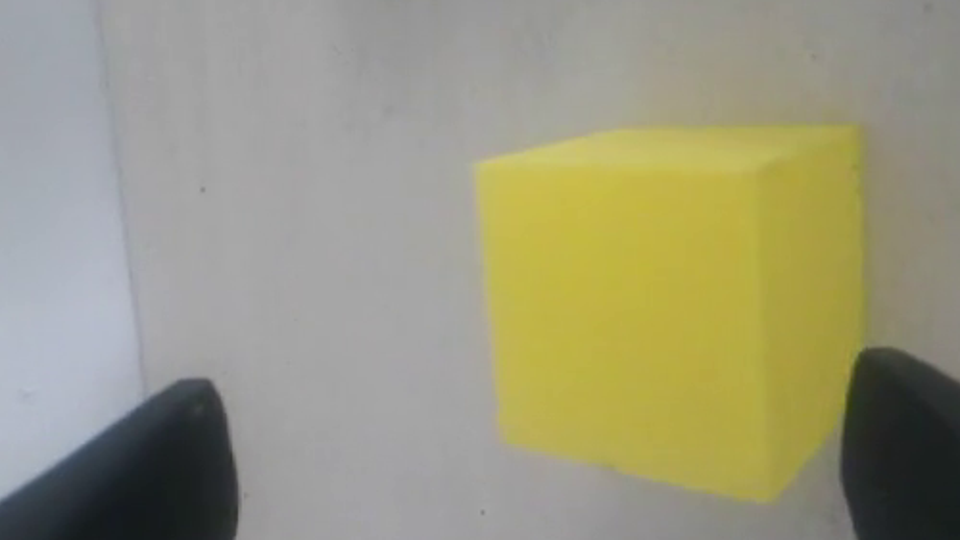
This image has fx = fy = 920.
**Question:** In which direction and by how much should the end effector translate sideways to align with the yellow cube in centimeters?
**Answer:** 2.9 right

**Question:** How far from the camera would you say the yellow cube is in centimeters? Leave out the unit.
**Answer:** 16.6

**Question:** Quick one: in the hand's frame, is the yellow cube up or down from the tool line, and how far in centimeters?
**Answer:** 0.7 up

